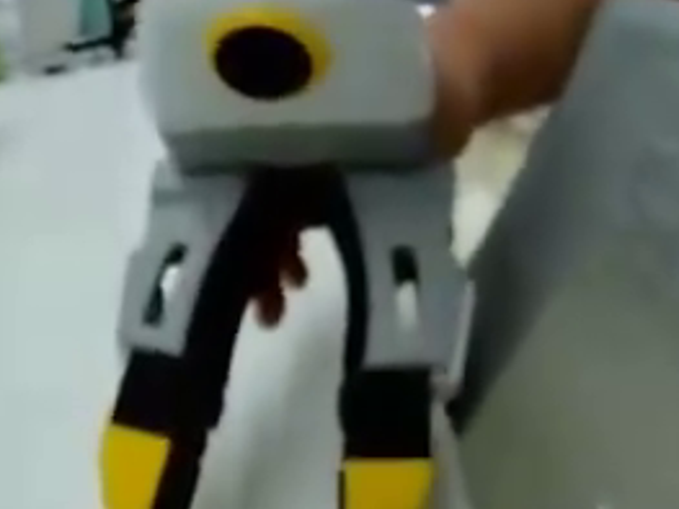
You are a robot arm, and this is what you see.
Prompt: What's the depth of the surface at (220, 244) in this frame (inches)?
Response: 6 inches

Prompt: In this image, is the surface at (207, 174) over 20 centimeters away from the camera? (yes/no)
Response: no

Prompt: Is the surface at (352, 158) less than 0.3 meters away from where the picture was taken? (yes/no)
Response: yes

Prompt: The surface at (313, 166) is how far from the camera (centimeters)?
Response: 16 centimeters

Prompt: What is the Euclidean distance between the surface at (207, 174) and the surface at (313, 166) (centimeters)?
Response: 3 centimeters

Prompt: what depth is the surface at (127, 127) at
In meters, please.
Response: 0.66 meters

